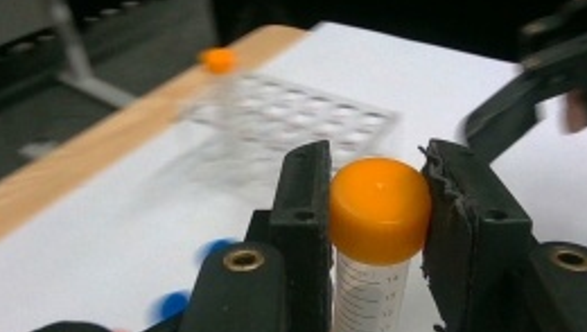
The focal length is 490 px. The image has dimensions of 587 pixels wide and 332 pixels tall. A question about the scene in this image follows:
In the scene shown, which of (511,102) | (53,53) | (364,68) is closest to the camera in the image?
(511,102)

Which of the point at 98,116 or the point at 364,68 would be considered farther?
the point at 98,116

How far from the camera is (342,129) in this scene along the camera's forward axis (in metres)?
0.356

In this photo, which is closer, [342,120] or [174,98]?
[342,120]

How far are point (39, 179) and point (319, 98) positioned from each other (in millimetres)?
284

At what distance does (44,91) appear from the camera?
6.164ft

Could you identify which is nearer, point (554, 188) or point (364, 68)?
point (554, 188)

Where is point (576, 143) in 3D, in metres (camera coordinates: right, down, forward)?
(0.262, -0.021, 0.433)

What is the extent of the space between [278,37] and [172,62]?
4.640 feet

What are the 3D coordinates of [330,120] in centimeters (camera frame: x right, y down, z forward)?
(2.8, -3.4, 36.7)

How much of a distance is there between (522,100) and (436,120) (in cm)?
28.8

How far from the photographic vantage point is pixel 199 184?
42.7 cm

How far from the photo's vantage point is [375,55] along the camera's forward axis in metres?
0.595

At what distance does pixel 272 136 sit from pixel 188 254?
0.348 ft

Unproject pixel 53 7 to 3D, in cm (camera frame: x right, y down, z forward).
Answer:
(-78.2, -51.6, 166.2)

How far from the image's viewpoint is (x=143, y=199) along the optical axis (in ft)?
1.372

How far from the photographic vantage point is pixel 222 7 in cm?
158.8

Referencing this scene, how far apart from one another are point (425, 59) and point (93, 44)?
194.6cm

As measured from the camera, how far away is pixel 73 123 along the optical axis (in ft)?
5.584

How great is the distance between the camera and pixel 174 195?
16.54 inches

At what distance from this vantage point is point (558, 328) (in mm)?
49

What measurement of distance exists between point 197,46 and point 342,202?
6.969 feet

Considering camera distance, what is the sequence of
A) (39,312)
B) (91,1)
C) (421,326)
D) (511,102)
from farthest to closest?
(91,1) > (39,312) > (421,326) > (511,102)
